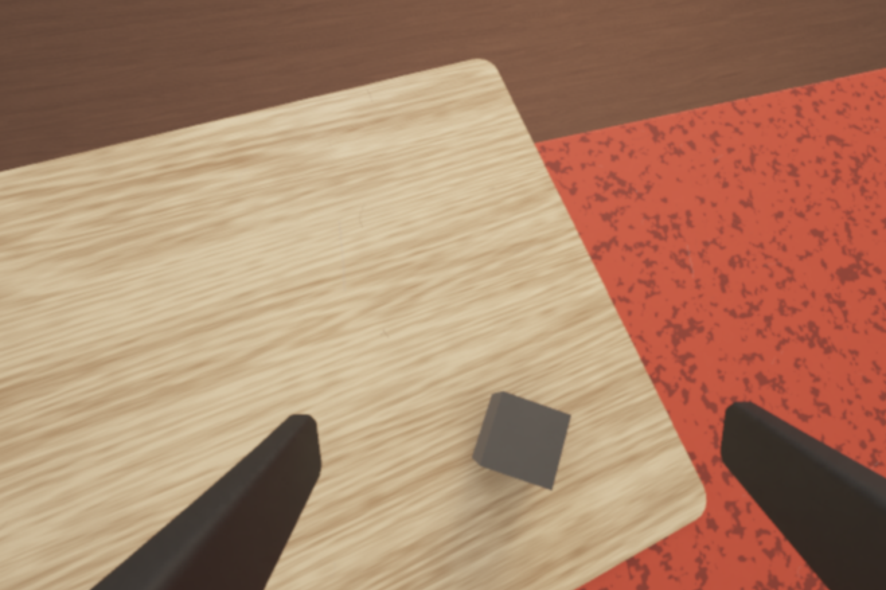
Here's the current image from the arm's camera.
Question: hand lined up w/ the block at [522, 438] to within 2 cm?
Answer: Nope

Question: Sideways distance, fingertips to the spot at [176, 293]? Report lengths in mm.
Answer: Left: 156 mm

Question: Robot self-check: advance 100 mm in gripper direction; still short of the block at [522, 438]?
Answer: Nope

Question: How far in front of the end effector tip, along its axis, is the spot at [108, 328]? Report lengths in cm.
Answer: 10.5 cm

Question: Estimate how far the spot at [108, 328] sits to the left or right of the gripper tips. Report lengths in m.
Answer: Left: 0.182 m

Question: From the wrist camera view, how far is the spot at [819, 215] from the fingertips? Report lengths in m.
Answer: 0.282 m

